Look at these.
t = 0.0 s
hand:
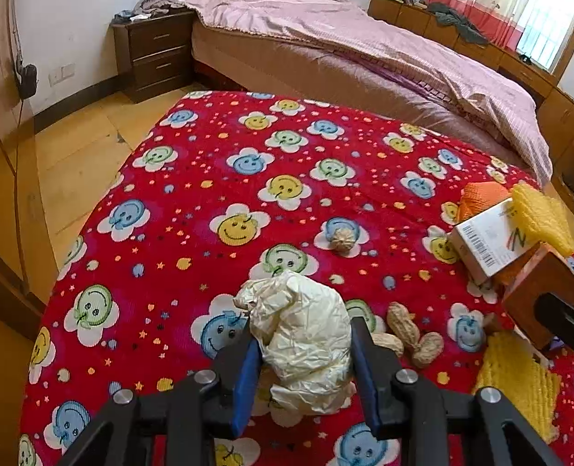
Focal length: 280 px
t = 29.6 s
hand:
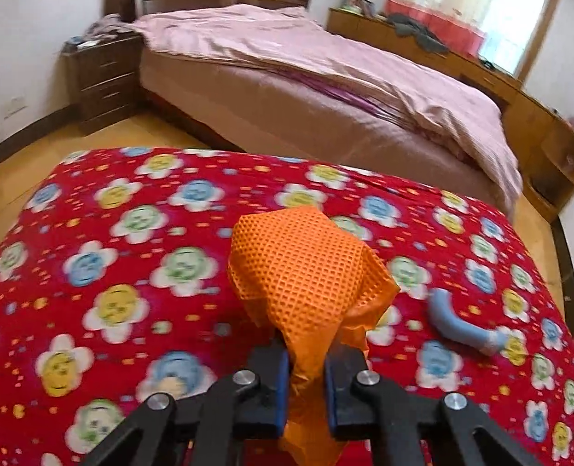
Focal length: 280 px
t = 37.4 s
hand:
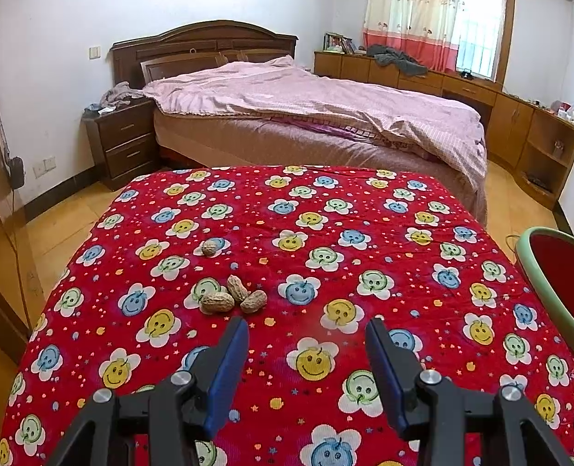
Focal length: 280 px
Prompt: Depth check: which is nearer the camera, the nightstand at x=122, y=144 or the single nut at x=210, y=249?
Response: The single nut.

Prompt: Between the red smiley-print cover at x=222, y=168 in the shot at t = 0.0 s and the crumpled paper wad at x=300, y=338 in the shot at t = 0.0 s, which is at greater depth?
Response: The red smiley-print cover.

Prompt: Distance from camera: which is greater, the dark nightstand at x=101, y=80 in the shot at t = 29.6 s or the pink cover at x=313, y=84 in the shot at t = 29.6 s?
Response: The dark nightstand.

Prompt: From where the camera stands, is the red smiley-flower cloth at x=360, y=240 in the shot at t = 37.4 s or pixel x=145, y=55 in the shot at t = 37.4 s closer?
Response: The red smiley-flower cloth at x=360, y=240 in the shot at t = 37.4 s.

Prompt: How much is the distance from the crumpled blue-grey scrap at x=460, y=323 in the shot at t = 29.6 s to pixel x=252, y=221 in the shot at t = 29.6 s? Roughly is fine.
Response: About 155mm.

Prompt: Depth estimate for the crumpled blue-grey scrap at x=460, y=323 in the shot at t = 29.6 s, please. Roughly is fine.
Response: About 162mm.

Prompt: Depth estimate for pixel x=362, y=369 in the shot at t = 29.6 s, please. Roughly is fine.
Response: About 80mm.

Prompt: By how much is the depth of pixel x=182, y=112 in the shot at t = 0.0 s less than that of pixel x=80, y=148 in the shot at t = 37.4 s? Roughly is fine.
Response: 1203mm.

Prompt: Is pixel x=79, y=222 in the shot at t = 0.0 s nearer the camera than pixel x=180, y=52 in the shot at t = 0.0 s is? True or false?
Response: True.

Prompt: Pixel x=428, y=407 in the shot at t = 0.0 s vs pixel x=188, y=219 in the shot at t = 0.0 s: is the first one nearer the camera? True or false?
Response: True.

